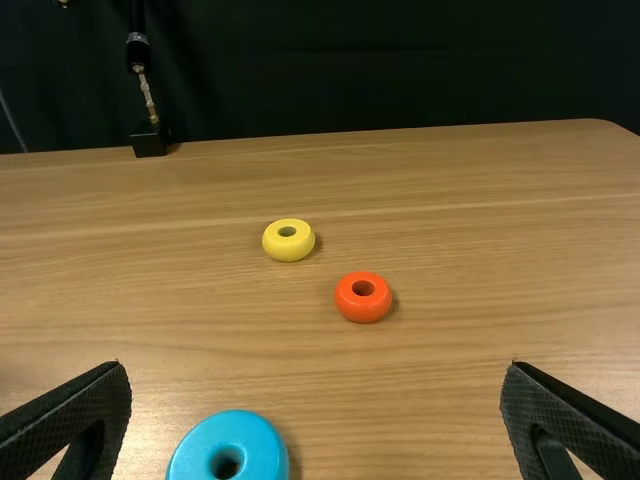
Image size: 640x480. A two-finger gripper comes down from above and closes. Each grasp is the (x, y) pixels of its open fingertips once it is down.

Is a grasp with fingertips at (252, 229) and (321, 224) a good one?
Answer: No

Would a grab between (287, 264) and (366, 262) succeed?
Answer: No

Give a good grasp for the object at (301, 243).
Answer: [[251, 250], [326, 242]]

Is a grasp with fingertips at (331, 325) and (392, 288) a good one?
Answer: Yes

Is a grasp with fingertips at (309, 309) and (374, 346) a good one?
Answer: No

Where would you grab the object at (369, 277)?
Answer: [[322, 302], [404, 306]]

